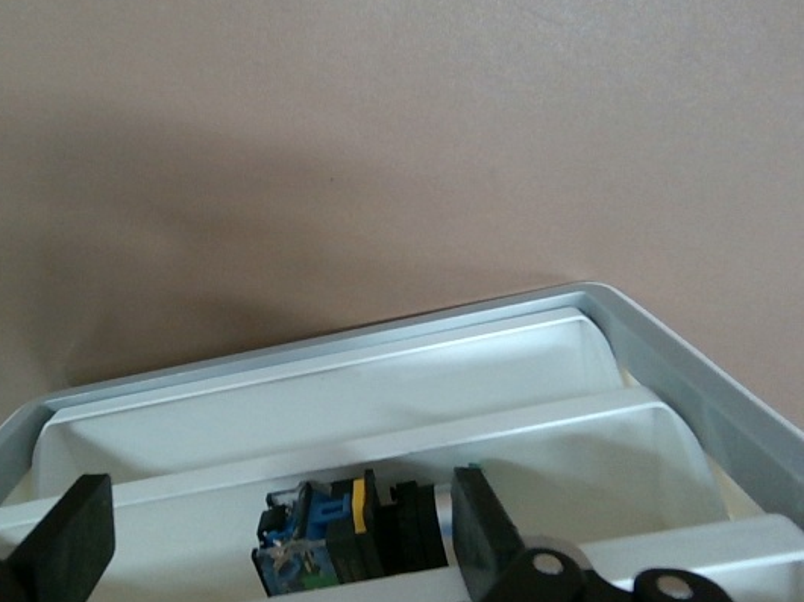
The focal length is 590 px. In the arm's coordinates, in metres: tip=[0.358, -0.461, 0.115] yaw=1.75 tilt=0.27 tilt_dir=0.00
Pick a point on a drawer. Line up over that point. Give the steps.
Drawer: pixel (334, 399)
Spot straight below the gripper: (312, 311)
Gap right in the picture ≈ 0.011 m
Gap up in the picture ≈ -0.031 m
Picture right, in the arm's axes = (cos(yaw), sin(yaw)) = (cos(1.75), sin(1.75)) = (-0.178, 0.984)
Picture up, in the arm's axes = (-sin(yaw), cos(yaw)) = (-0.984, -0.178)
Move = gap right × picture right + gap up × picture up = 0.011 × (-0.178, 0.984) + (-0.031) × (-0.984, -0.178) = (0.029, 0.016) m
Target = tip + move = (0.358, -0.461) + (0.029, 0.016) = (0.387, -0.445) m
Length of the move = √(0.029² + 0.016²) = 0.033 m
Already lined up (within 0.02 m)? 0.033 ≥ 0.02, so no
